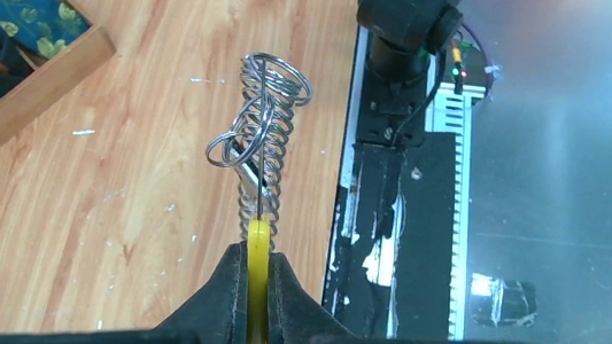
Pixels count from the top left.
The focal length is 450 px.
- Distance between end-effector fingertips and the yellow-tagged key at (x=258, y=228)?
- Around 31mm.
